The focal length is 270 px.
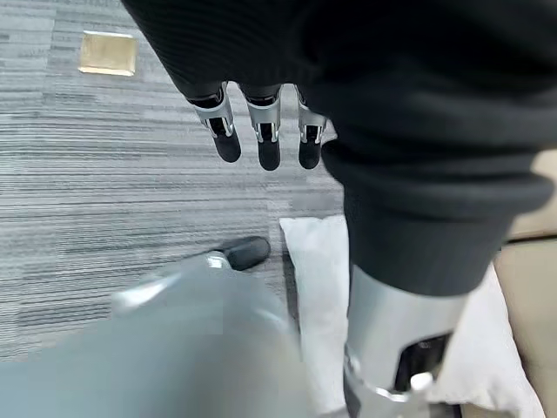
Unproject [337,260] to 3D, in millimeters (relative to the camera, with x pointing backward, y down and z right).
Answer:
(-531, 70, 103)

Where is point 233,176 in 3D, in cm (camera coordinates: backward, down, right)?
(-63.2, -11.2, -11.8)

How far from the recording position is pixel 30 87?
0.57 meters

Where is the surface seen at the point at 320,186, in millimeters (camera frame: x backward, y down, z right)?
(-676, -94, 90)

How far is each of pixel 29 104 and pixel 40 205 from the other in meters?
0.22

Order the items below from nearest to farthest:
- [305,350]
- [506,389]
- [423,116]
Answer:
1. [423,116]
2. [506,389]
3. [305,350]

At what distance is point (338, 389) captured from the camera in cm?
48.4

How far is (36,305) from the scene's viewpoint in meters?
0.51

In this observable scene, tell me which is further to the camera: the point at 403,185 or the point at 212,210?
the point at 212,210

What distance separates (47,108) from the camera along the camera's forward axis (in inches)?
22.67

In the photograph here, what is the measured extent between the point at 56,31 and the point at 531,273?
1.05 metres

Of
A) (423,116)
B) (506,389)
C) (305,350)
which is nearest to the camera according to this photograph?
(423,116)

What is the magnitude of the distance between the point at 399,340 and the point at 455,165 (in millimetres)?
39

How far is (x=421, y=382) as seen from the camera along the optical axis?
0.217 ft

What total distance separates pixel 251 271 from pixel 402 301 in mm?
550

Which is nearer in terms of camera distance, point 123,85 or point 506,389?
point 506,389

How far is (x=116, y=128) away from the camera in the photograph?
59.9 centimetres

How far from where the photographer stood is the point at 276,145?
18.8 centimetres

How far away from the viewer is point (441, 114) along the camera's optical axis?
45 millimetres

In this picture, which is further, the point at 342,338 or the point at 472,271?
the point at 342,338

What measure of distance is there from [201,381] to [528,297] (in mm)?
500

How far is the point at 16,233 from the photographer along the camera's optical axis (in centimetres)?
52.2

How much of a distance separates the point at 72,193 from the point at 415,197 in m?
0.68
